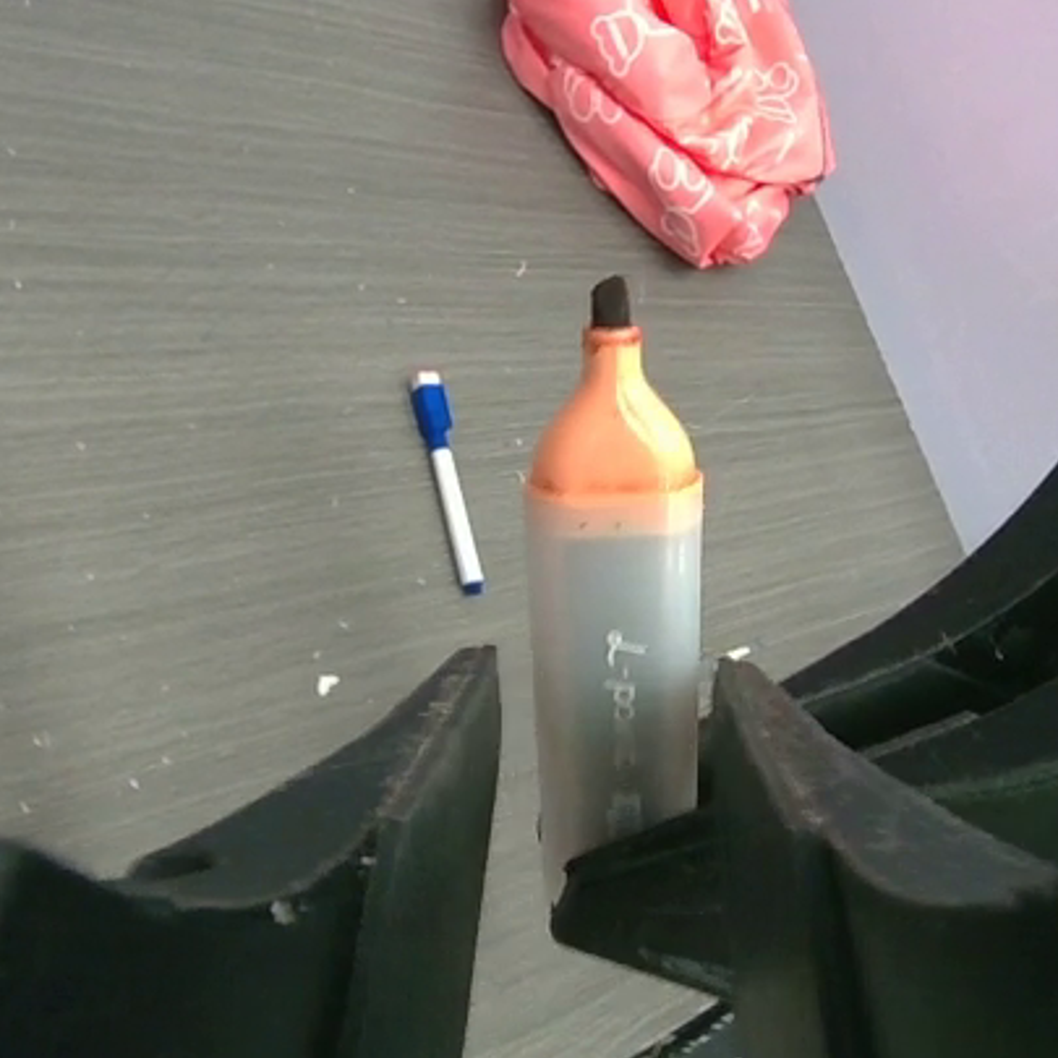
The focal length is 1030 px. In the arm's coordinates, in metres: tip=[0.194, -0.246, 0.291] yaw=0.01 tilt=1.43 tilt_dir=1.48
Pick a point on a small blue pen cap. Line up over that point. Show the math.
Small blue pen cap: at (427, 393)
Spot straight below the gripper: (602, 676)
Error right in the image ≈ 0.080 m (measured parallel to the ground, though from here the point appears left of the landing spot)
Error up in the image ≈ 0.248 m
Image right, in the arm's axes = (cos(yaw), sin(yaw)) = (cos(0.01), sin(0.01)) = (1.000, 0.010)
Image up, in the arm's axes = (-sin(yaw), cos(yaw)) = (-0.010, 1.000)
Move = error right * image right + error up * image up = 0.080 * (1.000, 0.010) + 0.248 * (-0.010, 1.000) = (0.078, 0.249) m
New position = tip + move = (0.194, -0.246) + (0.078, 0.249) = (0.272, 0.003) m
Length of the move = sqrt(0.078^2 + 0.249^2) = 0.261 m
Lined up before the move (within 0.02 m)? 0.261 >= 0.02, so no
